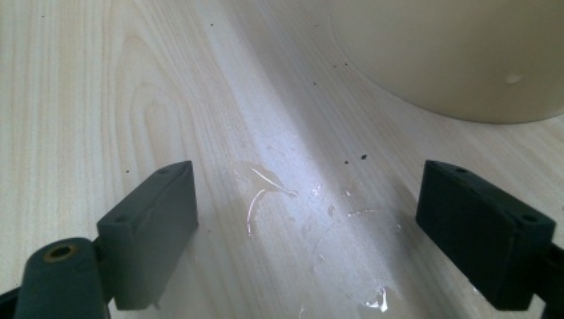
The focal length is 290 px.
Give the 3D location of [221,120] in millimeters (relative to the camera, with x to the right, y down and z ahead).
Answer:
(-26, -17, 125)

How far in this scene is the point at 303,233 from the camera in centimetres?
10.2

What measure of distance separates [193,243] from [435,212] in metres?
0.08

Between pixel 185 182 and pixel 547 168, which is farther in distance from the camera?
pixel 547 168

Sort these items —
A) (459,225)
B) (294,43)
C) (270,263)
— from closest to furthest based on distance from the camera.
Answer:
(459,225), (270,263), (294,43)

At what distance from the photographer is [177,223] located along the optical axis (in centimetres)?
7.6

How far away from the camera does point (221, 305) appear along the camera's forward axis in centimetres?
9.1

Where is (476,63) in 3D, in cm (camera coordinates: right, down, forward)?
(6.7, -3.3, 9.9)

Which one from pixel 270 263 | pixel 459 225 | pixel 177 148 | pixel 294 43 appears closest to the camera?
pixel 459 225

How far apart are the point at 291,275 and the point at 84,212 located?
7.9 centimetres

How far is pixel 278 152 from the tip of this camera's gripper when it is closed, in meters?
0.01

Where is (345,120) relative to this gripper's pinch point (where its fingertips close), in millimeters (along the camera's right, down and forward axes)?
(19, -23, 12)

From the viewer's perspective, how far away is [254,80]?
136 millimetres

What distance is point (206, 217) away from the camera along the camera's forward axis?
10.5 centimetres

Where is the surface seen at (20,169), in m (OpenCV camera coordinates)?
(-0.104, 0.004, 0.115)

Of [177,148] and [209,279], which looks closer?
[209,279]

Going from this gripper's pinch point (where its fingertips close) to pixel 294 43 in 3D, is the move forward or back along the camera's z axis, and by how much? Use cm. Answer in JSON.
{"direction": "forward", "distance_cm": 3.6}

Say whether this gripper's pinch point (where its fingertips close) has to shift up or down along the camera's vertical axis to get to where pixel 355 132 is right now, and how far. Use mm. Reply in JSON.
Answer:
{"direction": "up", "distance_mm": 18}

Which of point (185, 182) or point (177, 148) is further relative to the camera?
point (177, 148)

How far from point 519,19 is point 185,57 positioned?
0.13 m

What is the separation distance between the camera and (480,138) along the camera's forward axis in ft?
0.39

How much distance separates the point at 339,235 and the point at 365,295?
0.02m

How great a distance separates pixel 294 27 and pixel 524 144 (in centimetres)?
11.9

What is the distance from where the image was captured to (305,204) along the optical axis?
10.7 centimetres

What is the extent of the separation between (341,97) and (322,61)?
0.079ft

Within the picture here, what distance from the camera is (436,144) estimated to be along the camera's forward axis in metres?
0.12

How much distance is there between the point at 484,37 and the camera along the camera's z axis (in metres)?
0.09
